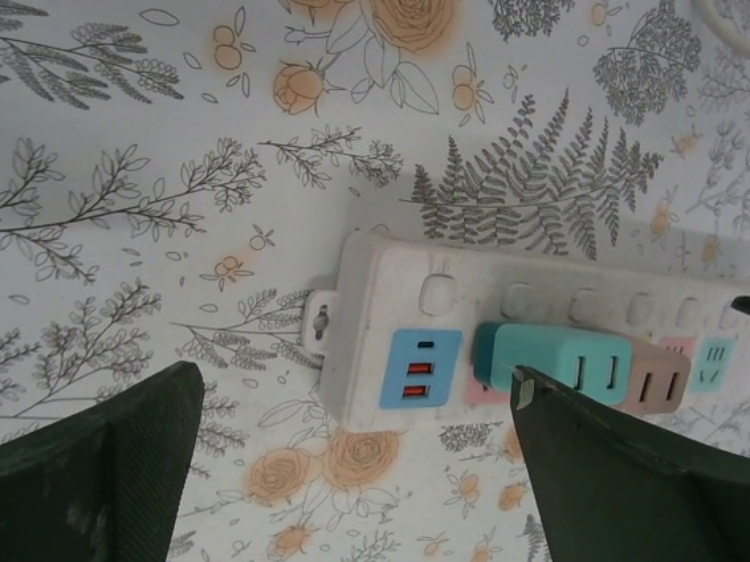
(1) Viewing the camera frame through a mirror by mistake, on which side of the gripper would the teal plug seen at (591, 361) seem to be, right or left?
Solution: Left.
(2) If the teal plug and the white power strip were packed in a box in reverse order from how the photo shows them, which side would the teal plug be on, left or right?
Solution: Left.
